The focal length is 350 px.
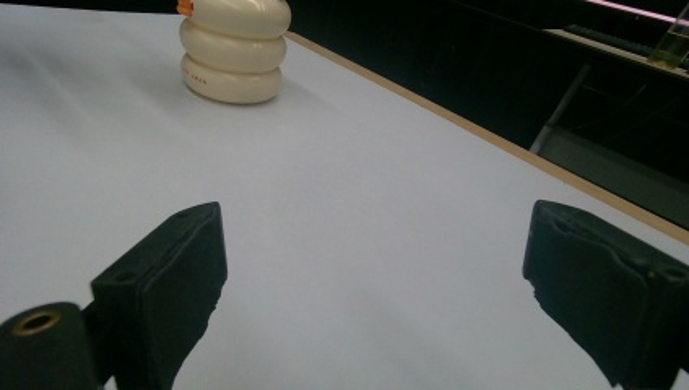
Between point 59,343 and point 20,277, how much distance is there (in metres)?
0.16

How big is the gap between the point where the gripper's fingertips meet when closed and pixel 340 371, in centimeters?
9.2

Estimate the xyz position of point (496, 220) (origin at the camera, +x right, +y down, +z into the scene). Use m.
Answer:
(0.129, 0.022, 0.299)

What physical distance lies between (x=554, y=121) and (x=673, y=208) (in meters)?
0.55

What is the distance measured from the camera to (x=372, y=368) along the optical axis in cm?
16.9

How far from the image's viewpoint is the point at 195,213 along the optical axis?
8.4cm

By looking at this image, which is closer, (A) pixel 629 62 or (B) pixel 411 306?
(B) pixel 411 306

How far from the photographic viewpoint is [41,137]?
0.807 ft

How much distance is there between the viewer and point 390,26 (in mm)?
1537

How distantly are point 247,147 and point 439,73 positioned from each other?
144.6 centimetres

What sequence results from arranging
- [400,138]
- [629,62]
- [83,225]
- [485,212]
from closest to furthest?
[83,225], [485,212], [400,138], [629,62]

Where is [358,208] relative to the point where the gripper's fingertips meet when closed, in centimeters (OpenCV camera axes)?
(0.2, 0.4, 15.5)

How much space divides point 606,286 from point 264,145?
27.6 cm

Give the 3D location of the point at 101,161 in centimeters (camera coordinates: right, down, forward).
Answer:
(-16.7, -2.3, 24.2)

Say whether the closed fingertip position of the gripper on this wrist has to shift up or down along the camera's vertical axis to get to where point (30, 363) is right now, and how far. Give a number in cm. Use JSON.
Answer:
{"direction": "down", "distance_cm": 1.6}

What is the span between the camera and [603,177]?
1.49 metres

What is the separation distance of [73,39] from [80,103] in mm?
159

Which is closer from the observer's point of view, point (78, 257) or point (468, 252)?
point (78, 257)

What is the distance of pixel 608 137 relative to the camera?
145.4 cm

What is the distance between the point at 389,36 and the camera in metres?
1.56

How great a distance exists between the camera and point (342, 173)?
30.2cm

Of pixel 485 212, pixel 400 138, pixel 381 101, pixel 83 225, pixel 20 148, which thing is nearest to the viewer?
pixel 83 225

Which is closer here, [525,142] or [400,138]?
[400,138]

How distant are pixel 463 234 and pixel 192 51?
0.29 m

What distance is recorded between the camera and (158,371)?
0.06 metres

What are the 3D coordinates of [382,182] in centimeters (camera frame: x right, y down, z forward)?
(3.3, -1.0, 30.5)

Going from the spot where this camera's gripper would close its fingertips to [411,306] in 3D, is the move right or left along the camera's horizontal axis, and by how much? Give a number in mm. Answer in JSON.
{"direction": "right", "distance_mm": 31}
